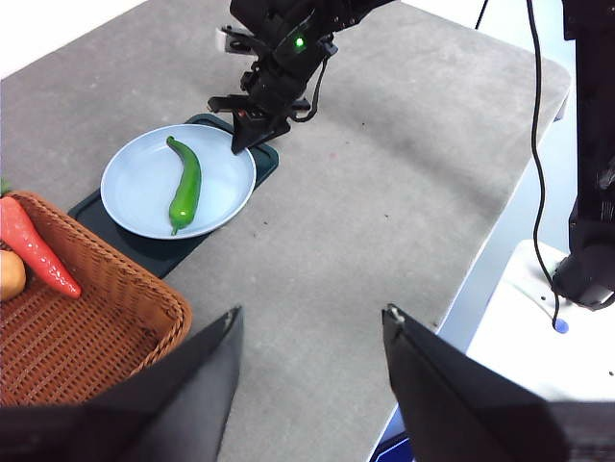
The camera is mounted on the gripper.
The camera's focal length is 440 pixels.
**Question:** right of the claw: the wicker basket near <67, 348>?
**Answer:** No

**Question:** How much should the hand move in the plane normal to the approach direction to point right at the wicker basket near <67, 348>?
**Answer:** It's 10.3 inches left and 8.1 inches down in the gripper's frame.

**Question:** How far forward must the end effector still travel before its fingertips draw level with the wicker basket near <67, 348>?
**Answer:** I'd say 11.2 inches.

